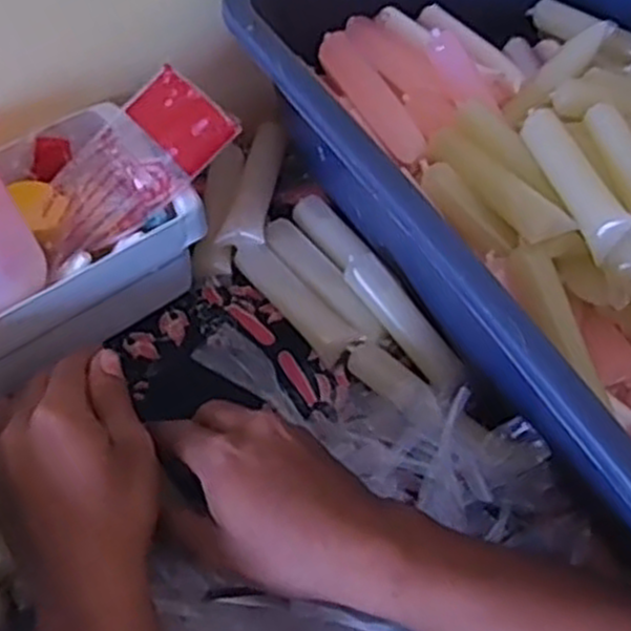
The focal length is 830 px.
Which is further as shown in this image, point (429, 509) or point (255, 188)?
point (255, 188)

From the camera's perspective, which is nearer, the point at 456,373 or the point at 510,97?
the point at 456,373

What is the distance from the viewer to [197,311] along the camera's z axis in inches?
22.74

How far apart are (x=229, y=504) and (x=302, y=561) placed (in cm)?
4.7

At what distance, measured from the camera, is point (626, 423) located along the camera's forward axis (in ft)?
1.582

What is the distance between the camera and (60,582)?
397 millimetres

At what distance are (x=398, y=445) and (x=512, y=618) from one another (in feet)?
0.461

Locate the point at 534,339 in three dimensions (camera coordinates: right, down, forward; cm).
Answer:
(10.8, 1.2, 39.8)

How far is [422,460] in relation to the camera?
0.488m

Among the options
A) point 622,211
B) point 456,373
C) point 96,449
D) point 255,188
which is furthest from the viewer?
point 255,188

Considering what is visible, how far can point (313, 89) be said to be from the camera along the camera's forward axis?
49.4 cm

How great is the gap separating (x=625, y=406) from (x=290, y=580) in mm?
230

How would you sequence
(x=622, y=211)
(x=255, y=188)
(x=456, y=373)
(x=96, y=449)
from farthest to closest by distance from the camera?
(x=255, y=188), (x=456, y=373), (x=622, y=211), (x=96, y=449)

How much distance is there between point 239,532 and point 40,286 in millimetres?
200

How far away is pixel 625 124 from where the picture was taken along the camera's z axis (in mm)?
513

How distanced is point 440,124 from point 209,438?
0.883 feet

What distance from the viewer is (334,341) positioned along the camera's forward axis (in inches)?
21.81

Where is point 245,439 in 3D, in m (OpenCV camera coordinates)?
(-0.036, 0.065, 0.431)

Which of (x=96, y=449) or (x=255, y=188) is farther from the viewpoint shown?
(x=255, y=188)

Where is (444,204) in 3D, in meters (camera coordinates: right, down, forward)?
(0.081, -0.069, 0.517)

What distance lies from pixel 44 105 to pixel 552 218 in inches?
12.56

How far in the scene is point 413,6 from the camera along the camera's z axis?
0.631 meters

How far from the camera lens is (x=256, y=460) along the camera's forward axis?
420 millimetres
